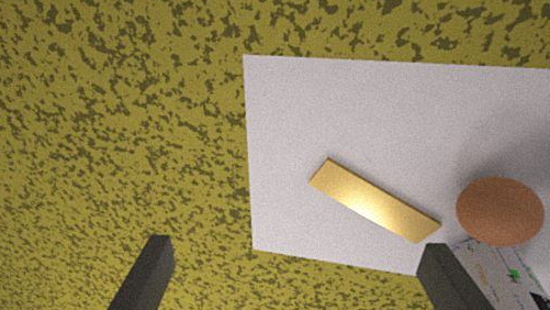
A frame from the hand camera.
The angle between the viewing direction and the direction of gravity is 33 deg.
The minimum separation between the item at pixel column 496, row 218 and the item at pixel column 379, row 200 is 2.6 cm.
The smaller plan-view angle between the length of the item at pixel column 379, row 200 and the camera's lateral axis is 28 deg.
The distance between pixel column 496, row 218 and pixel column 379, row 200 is 9.2 cm.
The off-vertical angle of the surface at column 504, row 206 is 39 deg.
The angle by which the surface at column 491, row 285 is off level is 90 deg.
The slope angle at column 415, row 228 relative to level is 0 deg.
